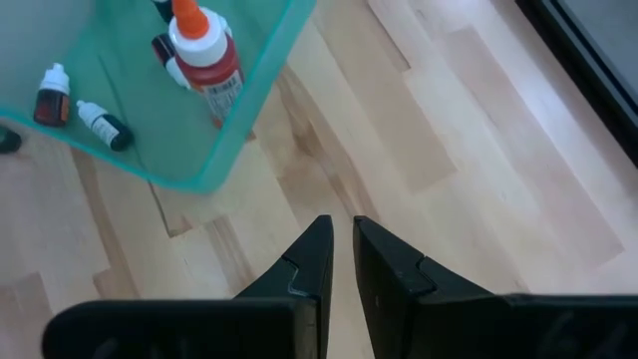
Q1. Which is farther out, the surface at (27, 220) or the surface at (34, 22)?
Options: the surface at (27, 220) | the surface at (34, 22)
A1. the surface at (34, 22)

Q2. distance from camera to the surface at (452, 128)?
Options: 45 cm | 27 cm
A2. 27 cm

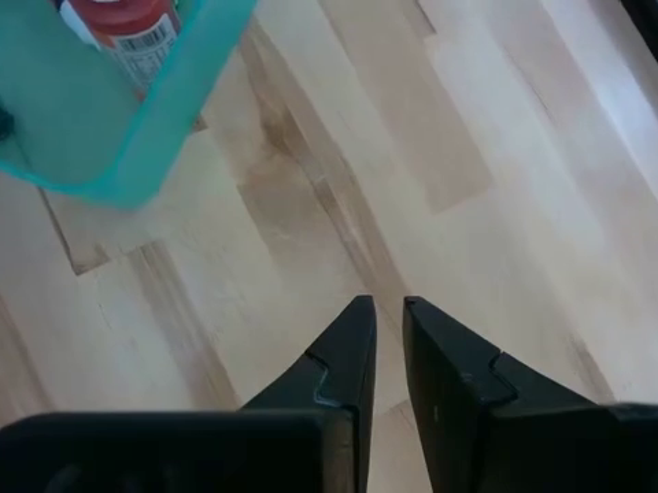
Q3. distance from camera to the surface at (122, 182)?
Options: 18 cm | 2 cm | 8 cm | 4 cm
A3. 18 cm

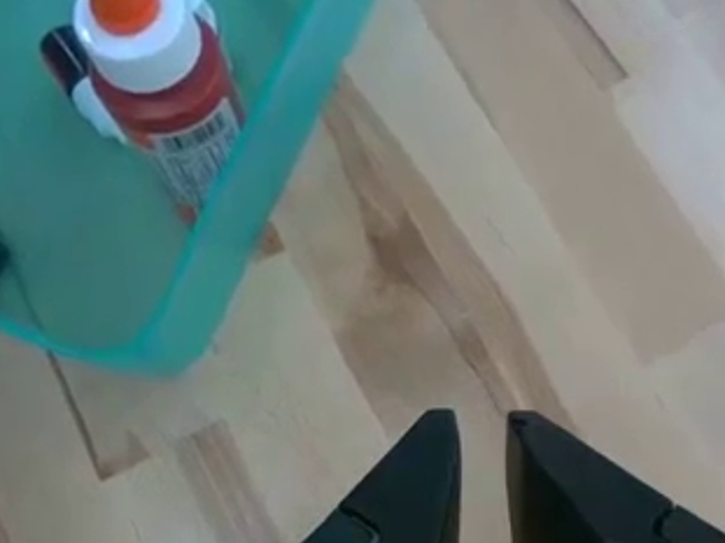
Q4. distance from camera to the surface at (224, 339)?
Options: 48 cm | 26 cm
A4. 26 cm

